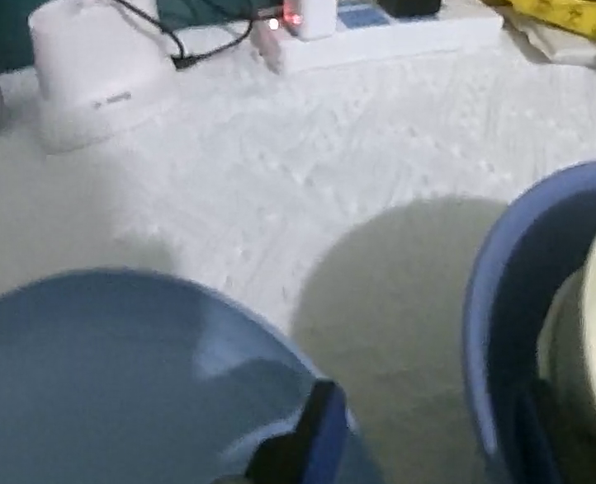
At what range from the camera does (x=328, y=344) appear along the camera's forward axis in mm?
209

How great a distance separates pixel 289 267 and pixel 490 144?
0.154 m

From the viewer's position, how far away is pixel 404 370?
0.199 meters

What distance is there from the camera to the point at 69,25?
0.959 feet

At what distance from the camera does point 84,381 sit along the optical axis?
7.04 inches

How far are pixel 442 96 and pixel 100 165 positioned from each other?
23.1cm

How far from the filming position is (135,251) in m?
0.248

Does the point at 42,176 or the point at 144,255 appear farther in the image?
the point at 42,176

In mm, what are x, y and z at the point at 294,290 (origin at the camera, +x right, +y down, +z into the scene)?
(-2, 22, 229)

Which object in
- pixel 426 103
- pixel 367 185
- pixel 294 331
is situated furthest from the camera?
pixel 426 103

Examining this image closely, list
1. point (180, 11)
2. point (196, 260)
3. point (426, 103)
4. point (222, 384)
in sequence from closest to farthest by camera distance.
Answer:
point (222, 384) < point (196, 260) < point (426, 103) < point (180, 11)

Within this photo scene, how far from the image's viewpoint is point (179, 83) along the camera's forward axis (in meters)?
0.349

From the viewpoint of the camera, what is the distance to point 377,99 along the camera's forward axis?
0.329 m

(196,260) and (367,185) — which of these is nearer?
(196,260)

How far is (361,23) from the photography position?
353 millimetres

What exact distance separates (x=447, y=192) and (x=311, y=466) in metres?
0.208

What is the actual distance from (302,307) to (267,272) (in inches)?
1.02

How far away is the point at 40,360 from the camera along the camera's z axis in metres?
0.180

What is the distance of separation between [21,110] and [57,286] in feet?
0.769

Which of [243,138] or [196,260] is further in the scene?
[243,138]

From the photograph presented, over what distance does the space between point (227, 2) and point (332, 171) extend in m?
0.220

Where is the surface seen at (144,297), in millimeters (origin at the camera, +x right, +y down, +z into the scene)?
(-57, 19, 180)

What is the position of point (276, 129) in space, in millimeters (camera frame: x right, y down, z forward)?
(-15, -69, 309)
